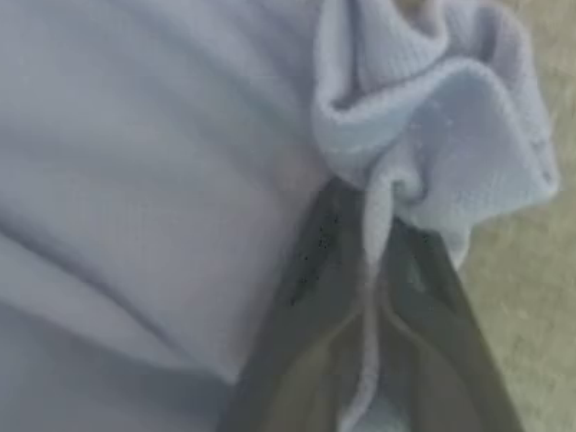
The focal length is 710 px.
how far away is the shirt near [443, 104] from the point at [207, 160]
Measure in cm. A rough figure will do. Answer: 3cm.
how far away is the point at [468, 286] from the point at [66, 124]
Measure in cm. A rough figure will do. Answer: 6cm.
how far away is the point at [517, 25] from the point at [20, 115]
Measure in cm. A rough figure will do. Answer: 7cm.
how far away is the point at [536, 300] from the point at [389, 112]
Measure in cm. A rough figure will do. Answer: 4cm.
